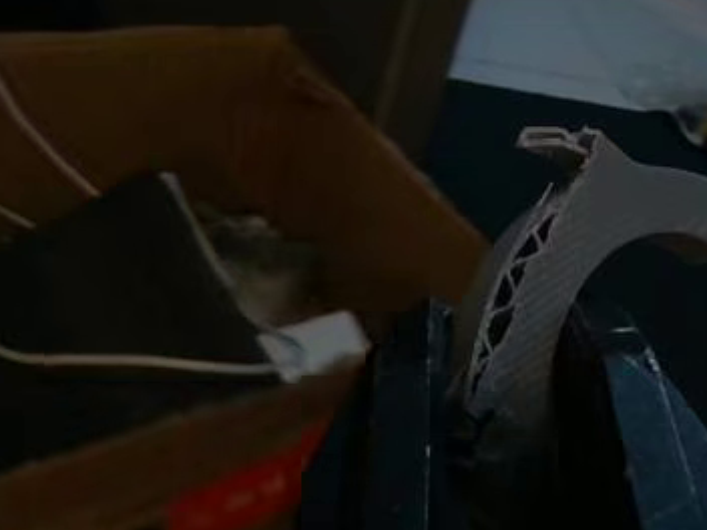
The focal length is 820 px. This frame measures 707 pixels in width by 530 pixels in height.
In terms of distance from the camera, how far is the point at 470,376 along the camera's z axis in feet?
0.28

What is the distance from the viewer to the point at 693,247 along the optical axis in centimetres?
10.5

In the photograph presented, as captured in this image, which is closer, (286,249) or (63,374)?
(63,374)

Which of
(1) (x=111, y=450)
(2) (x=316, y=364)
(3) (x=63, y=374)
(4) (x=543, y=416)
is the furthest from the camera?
(2) (x=316, y=364)

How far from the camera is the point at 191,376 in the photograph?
1.325 ft

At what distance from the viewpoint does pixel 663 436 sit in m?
0.07

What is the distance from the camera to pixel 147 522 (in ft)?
1.34

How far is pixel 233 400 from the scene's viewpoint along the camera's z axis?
0.39m

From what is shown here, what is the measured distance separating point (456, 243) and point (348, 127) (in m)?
0.14

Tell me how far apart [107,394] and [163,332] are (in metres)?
0.04

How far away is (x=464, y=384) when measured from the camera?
0.09m

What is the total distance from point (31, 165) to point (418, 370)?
1.934 feet

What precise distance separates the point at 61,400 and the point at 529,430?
355 mm

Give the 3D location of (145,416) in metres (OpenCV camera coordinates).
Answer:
(-0.095, 0.070, 0.396)

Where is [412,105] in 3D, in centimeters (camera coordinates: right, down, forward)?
(6.3, -16.6, 84.4)

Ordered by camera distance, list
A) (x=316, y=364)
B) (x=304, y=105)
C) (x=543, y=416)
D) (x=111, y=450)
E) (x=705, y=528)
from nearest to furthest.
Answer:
1. (x=705, y=528)
2. (x=543, y=416)
3. (x=111, y=450)
4. (x=316, y=364)
5. (x=304, y=105)

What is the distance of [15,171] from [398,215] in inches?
11.02

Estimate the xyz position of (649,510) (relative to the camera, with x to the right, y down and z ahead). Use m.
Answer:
(0.025, 0.020, 0.067)

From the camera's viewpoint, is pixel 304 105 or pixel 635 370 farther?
pixel 304 105

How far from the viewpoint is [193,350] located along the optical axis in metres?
0.41

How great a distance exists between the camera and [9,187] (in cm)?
61.9

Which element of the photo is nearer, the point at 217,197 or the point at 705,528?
the point at 705,528
